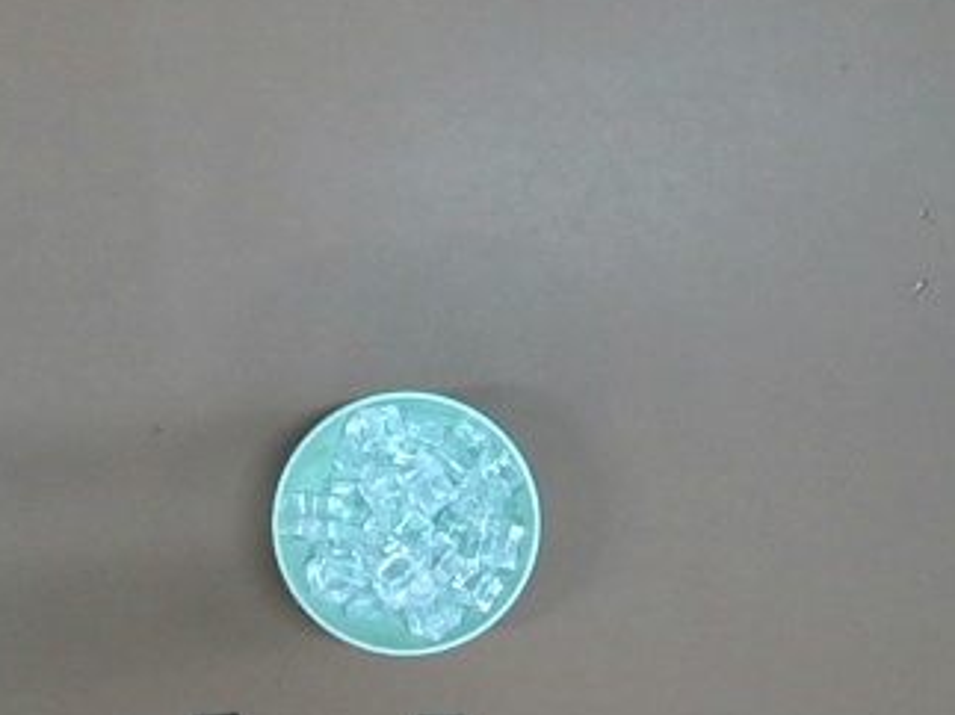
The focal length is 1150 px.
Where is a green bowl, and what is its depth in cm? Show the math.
Location: (403, 524)
Edges: (272, 540), (539, 507)
Size in pixels = √((539 − 272)² + (540 − 507)²) = 269 px
Real size ≈ 13.5 cm
Distance = focal length × real size ÷ size in pixels = 1150 × 13.5 ÷ 269 = 57.7 cm
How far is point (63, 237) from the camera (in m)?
0.61
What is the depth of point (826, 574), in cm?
62.7
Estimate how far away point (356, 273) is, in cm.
61.2
